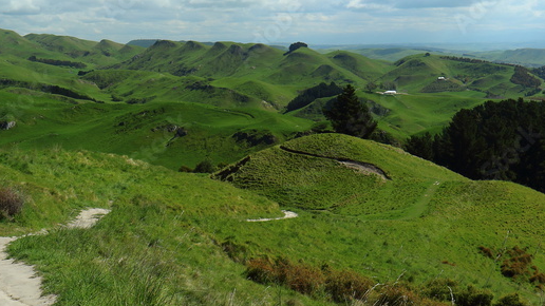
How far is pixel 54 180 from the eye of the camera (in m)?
30.6

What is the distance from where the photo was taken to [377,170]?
61781 millimetres

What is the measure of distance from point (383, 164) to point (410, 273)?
3404 centimetres

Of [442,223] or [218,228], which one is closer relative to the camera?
[218,228]

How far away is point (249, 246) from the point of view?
88.3 feet

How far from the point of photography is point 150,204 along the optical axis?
30.1 metres

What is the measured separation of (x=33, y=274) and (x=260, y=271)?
1084cm

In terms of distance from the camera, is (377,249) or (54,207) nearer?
(54,207)

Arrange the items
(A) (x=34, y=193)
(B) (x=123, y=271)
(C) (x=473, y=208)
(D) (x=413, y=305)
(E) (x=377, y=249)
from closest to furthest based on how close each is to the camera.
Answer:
1. (B) (x=123, y=271)
2. (D) (x=413, y=305)
3. (A) (x=34, y=193)
4. (E) (x=377, y=249)
5. (C) (x=473, y=208)

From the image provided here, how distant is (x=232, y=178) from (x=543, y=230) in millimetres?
31922

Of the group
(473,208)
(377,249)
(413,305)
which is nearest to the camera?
(413,305)

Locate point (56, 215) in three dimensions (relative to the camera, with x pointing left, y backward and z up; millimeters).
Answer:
(11545, -24972, -3360)

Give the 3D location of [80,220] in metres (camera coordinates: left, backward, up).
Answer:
(10.23, -25.05, -3.57)

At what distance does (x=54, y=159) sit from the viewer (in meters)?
35.6

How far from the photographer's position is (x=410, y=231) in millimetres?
43061

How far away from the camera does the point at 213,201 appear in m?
39.3

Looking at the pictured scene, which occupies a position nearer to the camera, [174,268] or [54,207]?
[174,268]

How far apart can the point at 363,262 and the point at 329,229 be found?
6382 millimetres

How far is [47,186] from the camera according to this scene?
2858 cm

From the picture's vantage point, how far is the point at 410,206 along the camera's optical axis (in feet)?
171

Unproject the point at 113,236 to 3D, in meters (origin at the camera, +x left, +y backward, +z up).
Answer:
(6.19, -18.41, -3.25)

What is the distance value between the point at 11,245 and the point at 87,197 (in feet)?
43.1

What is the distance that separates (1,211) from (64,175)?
10.4 meters
